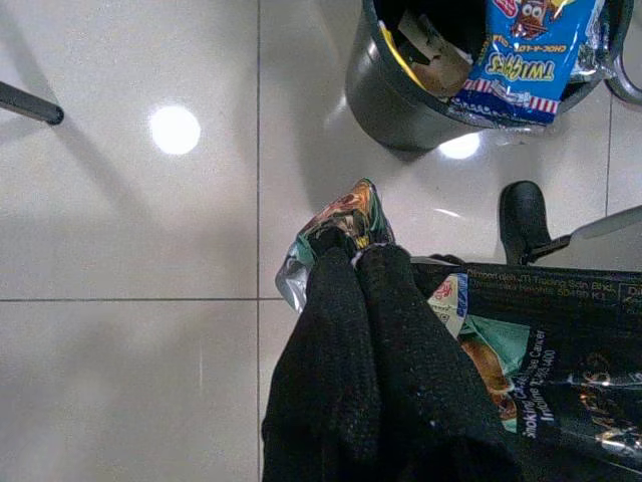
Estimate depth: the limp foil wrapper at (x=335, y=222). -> 108 millimeters
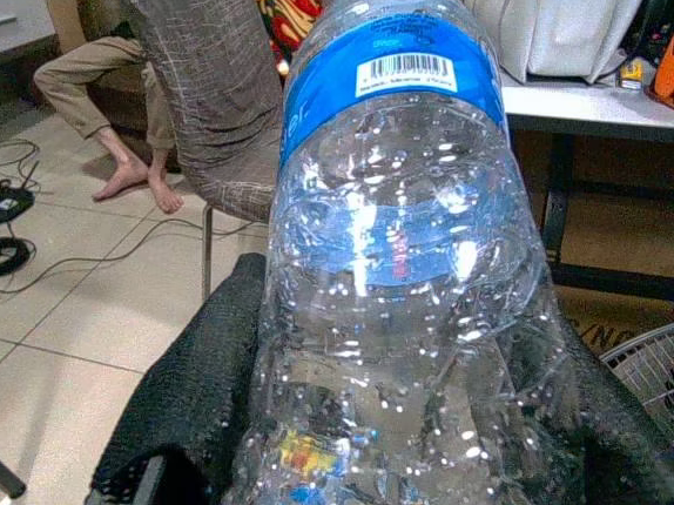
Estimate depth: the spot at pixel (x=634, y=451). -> 61 millimeters
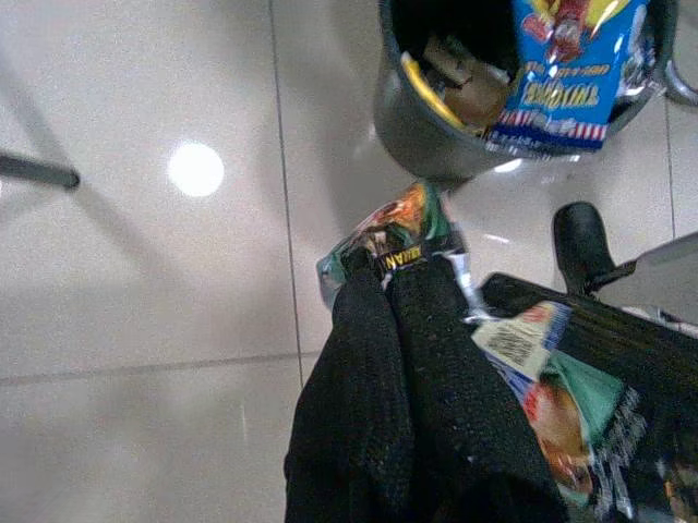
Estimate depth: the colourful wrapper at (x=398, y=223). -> 112 millimeters
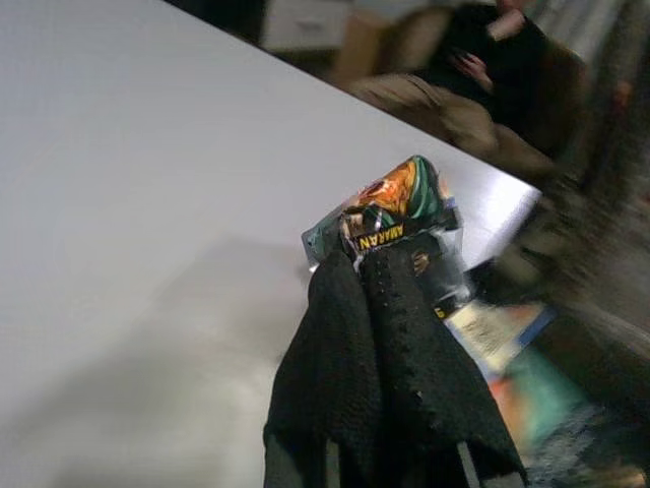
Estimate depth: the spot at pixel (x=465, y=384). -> 60 millimeters
